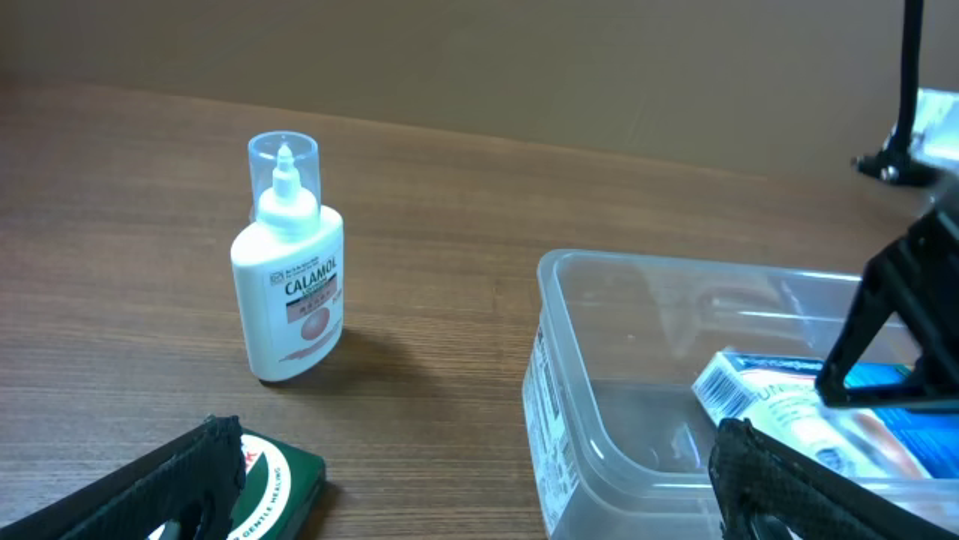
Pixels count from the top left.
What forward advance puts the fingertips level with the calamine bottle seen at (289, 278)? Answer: 13.9 centimetres
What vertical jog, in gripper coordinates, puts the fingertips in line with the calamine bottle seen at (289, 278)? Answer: down by 3.5 centimetres
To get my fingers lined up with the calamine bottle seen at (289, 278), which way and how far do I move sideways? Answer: left by 9.2 centimetres
